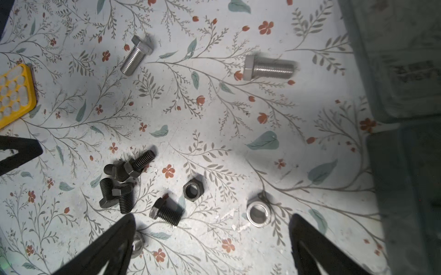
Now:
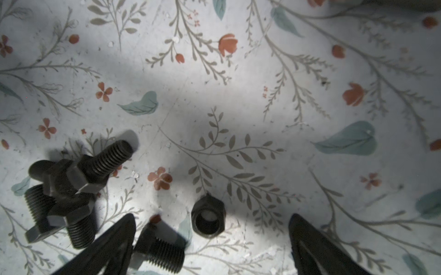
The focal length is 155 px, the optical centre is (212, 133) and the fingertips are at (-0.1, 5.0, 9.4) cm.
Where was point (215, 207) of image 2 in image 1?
[195, 183]
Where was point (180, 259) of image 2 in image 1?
[178, 217]
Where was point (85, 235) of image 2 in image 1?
[127, 205]
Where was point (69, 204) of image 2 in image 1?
[121, 186]
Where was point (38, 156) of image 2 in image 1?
[107, 163]
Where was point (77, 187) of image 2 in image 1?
[128, 172]
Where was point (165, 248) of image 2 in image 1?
[169, 209]
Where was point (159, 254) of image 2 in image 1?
[165, 212]
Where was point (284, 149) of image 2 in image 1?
[231, 149]
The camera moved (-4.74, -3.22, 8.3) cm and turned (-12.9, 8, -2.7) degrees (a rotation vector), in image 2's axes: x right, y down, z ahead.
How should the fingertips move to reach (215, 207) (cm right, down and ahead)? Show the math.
Same point in image 1: (195, 183)
Lens distortion: small
Corrected for the turn = (195, 183) rotated by (12.9, -8, 2.7) degrees = (172, 146)
Parallax in y = 146 − 207 = -61 px
Pixels from centre = 146 − 133 = 13 px
Depth = (focal length × move down − pixels from centre × move ahead) ÷ parallax = (155 × (-3.22) − 13 × 8.3) ÷ (-61) = (-499.1 − 107.9) ÷ (-61) = -607 ÷ (-61) = 10.0 cm
Right of the camera ≈ 0.2 cm
Down from the camera ≈ 4.5 cm
Offset = (right, down, depth) − fingertips = (0.2, 4.5, 10.0) − (-0.1, 5.0, 9.4) = (0.3, -0.5, 0.6) cm
Would closing now pinch that exact spot? maybe
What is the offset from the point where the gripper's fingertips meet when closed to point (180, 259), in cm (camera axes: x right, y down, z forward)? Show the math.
Same point in image 1: (178, 217)
Lens distortion: small
Corrected for the turn = (178, 217) rotated by (12.9, -8, 2.7) degrees = (156, 176)
Parallax in y = 176 − 259 = -83 px
Pixels from centre = 176 − 133 = 43 px
Depth = (focal length × move down − pixels from centre × move ahead) ÷ parallax = (155 × (-3.22) − 43 × 8.3) ÷ (-83) = (-499.1 − 356.9) ÷ (-83) = -856 ÷ (-83) = 10.3 cm
Right of the camera ≈ -2.1 cm
Down from the camera ≈ 7.9 cm
Offset = (right, down, depth) − fingertips = (-2.1, 7.9, 10.3) − (-0.1, 5.0, 9.4) = (-2.0, 2.9, 0.9) cm
Would closing now pinch that exact spot? no
